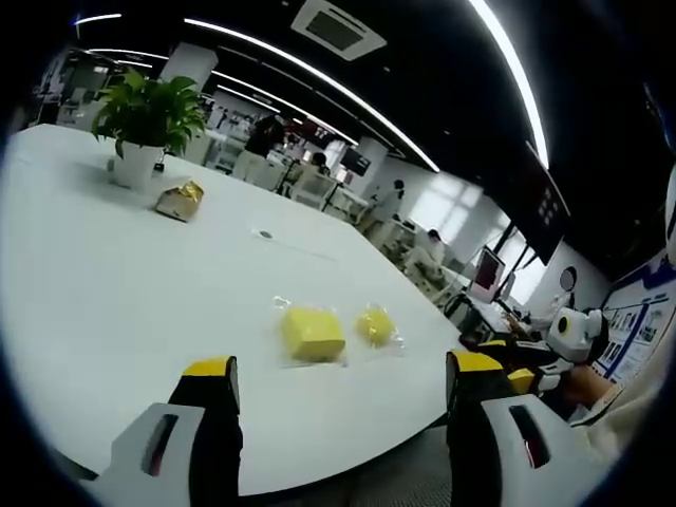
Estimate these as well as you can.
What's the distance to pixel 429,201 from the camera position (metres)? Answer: That's 5.520 m.
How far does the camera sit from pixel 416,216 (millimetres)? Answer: About 5658 mm.
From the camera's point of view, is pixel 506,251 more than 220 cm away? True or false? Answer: True.
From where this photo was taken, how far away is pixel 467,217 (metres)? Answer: 4.679 m, roughly.
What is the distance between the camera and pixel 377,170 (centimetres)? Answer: 622.5 cm or so.
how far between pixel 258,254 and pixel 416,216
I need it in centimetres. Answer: I'd say 566.5 cm.
